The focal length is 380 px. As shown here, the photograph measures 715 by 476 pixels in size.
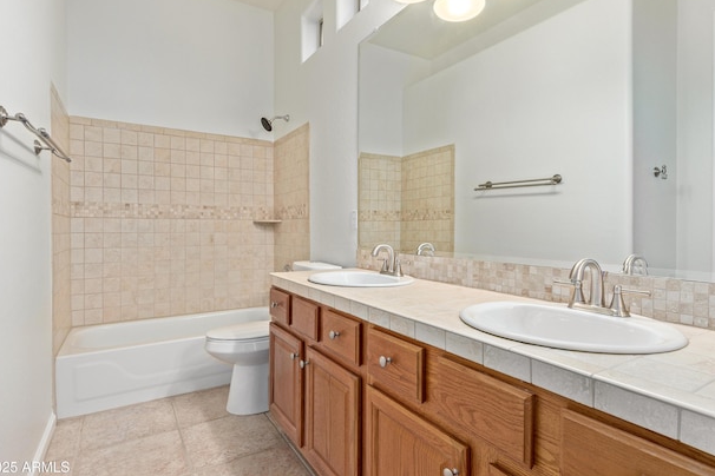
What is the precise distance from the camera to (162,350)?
8.36ft

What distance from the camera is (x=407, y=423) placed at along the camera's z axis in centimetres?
103

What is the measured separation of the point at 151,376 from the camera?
251 cm

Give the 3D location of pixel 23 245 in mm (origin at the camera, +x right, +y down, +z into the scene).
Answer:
(-1378, 32, 1591)

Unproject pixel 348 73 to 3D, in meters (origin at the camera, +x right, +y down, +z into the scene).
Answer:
(-0.05, -1.02, 2.38)

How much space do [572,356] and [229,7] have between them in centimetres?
384

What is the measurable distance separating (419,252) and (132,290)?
2425mm

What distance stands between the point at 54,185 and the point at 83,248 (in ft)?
2.59

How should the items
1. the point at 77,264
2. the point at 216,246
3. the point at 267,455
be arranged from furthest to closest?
the point at 216,246 → the point at 77,264 → the point at 267,455

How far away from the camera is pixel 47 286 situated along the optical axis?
2039 millimetres

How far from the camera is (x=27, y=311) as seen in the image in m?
1.65

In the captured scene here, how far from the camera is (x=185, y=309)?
3266 mm

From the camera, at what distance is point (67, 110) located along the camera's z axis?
2818 millimetres

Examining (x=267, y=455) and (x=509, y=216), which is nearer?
(x=509, y=216)

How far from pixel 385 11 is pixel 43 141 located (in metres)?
1.83

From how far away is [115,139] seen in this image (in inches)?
118

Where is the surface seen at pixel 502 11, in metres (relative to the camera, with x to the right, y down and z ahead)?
(0.58, -0.90, 1.51)

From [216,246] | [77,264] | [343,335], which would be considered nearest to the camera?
[343,335]

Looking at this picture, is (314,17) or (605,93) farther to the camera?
(314,17)

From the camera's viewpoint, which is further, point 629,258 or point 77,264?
point 77,264

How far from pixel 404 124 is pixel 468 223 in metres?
0.73

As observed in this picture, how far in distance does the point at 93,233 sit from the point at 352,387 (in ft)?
8.67

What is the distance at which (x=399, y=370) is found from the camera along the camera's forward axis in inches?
42.0
